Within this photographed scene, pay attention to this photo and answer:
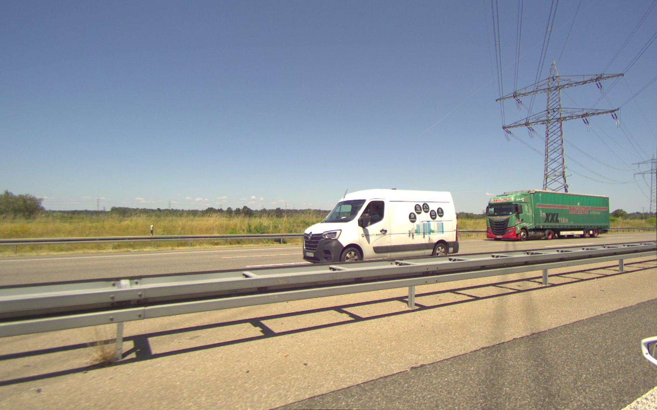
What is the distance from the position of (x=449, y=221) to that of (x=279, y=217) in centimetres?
1983

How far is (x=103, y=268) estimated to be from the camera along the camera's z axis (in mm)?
9857

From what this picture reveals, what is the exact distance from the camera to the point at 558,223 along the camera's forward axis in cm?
2986

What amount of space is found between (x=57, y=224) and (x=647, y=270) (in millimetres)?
28900

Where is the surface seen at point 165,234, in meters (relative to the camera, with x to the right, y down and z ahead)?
(-9.64, 1.49, 19.61)

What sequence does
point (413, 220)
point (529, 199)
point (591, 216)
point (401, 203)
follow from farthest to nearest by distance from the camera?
point (591, 216) > point (529, 199) > point (401, 203) > point (413, 220)

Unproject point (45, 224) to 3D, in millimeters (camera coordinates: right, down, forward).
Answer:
(-17487, 1001, 20654)

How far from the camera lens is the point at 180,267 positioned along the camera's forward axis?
10045 millimetres

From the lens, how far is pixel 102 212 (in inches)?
874

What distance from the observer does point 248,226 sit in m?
25.2

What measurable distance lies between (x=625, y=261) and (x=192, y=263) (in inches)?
549

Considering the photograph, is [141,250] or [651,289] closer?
[651,289]

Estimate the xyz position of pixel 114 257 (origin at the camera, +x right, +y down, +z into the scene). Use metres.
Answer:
(-8.73, 1.93, 13.58)

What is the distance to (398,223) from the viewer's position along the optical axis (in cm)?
1068

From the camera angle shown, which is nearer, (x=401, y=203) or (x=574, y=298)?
(x=574, y=298)

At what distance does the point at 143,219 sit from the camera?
2364cm

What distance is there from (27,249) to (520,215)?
32783 mm

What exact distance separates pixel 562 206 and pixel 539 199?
3679 millimetres

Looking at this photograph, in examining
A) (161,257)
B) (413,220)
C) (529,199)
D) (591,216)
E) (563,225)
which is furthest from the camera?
(591,216)

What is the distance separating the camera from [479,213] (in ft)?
41.9

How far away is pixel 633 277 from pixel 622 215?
253 ft

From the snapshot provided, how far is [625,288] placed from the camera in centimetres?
674

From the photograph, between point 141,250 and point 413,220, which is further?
point 141,250
